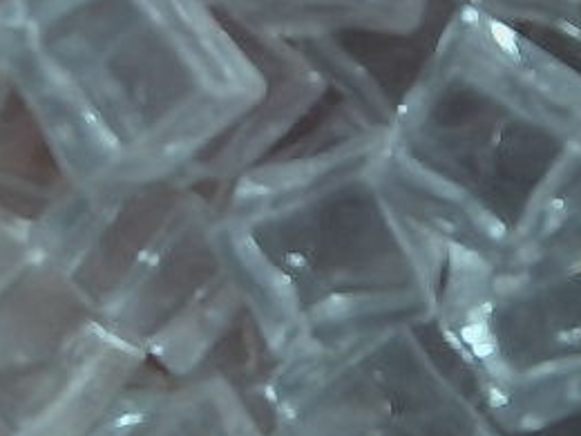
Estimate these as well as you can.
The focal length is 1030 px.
- distance from camera to the point at 544,186: 0.129 m.
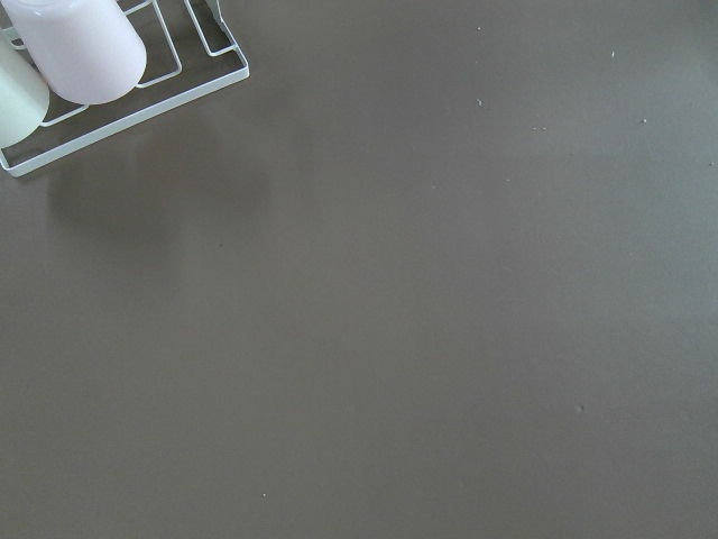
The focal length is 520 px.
- distance from camera to the point at 27,382: 0.406 m.
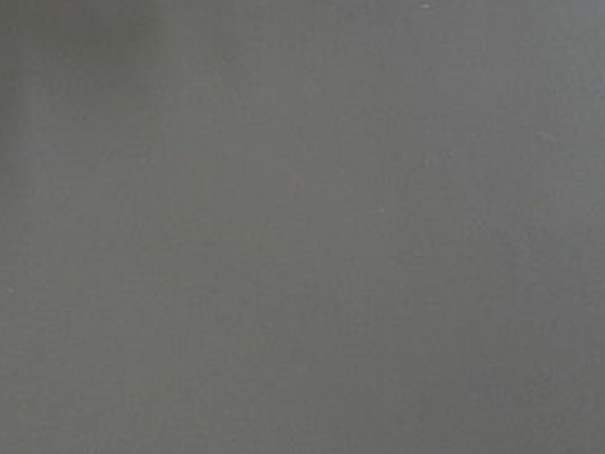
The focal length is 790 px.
- distance from camera to the point at 22,83: 0.420 m.
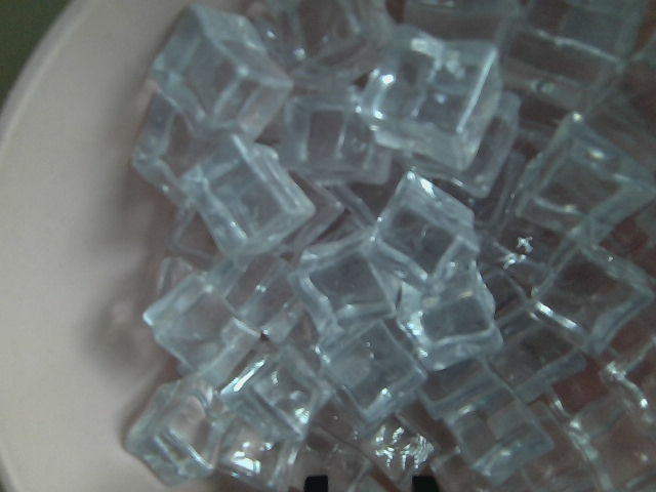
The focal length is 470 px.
- distance from camera to the point at 510,240: 0.132 m.
